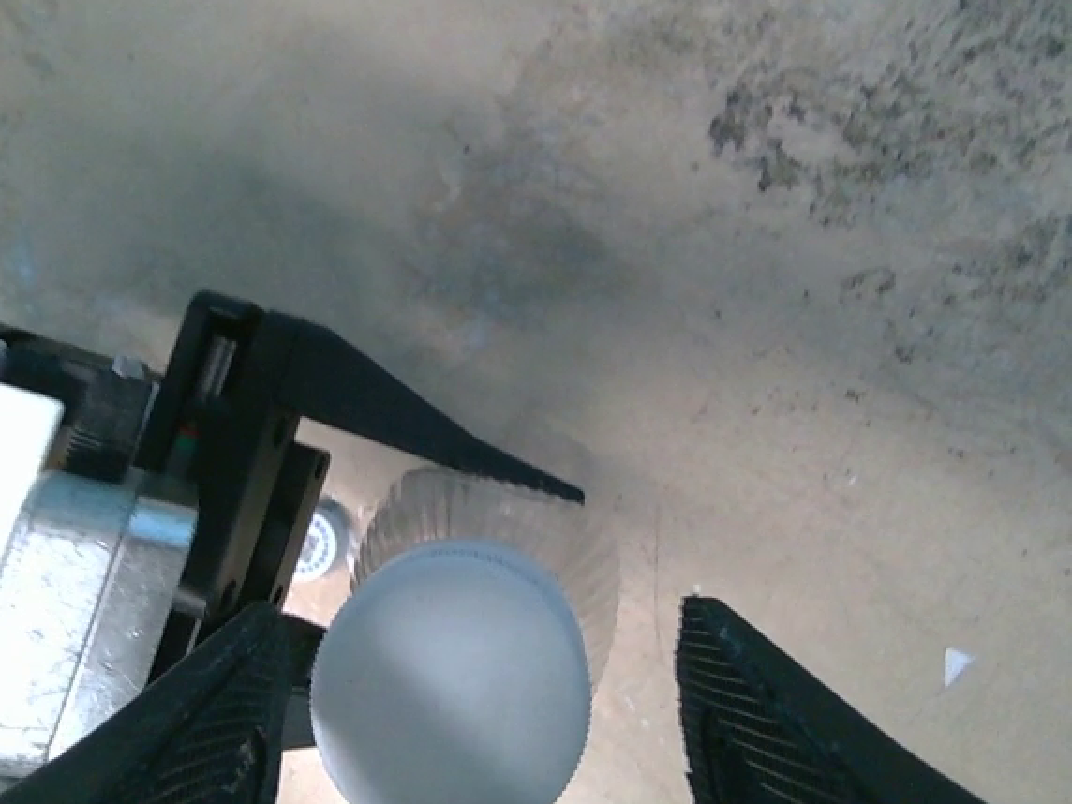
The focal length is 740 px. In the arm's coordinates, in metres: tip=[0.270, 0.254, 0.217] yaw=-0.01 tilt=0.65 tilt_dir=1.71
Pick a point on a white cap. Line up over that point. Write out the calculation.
White cap: pixel (454, 694)
Spot straight below the gripper: (484, 637)
Error right in the image ~ -0.004 m
Error up in the image ~ -0.007 m
Image right, in the arm's axes = (cos(yaw), sin(yaw)) = (cos(-0.01), sin(-0.01)) = (1.000, -0.010)
Image up, in the arm's axes = (-sin(yaw), cos(yaw)) = (0.010, 1.000)
Move = error right * image right + error up * image up = -0.004 * (1.000, -0.010) + (-0.007) * (0.010, 1.000) = (-0.004, -0.007) m
Goal = tip + move = (0.270, 0.254) + (-0.004, -0.007) = (0.266, 0.247) m
Length of the move = sqrt((-0.004)**2 + (-0.007)**2) = 0.008 m
Lined up before the move (within 0.02 m)? 0.008 < 0.02, so yes
